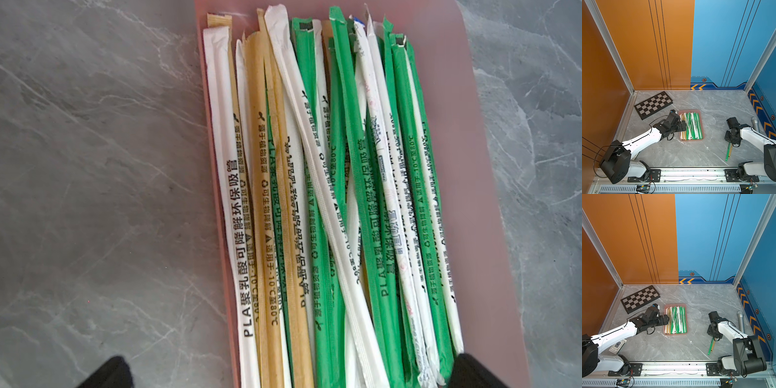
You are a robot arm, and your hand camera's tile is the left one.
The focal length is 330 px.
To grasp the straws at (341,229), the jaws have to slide right.
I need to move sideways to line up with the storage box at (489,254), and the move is 136 mm right.
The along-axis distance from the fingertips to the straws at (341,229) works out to 101 mm.
